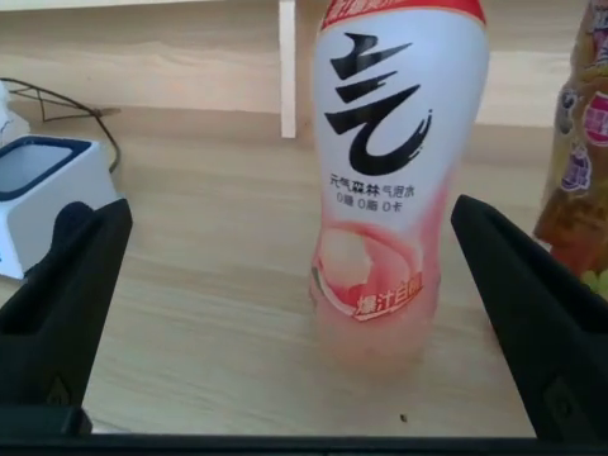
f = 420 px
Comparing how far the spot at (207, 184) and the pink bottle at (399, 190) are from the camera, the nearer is the pink bottle at (399, 190).
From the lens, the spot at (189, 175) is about 0.439 metres away.
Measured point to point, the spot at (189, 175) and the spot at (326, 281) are 0.291 metres apart.
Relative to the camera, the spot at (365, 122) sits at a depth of 0.144 metres.
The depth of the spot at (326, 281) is 0.196 metres.
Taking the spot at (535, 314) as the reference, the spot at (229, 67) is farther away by 0.517 metres.
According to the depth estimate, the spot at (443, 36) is 0.133 metres from the camera.
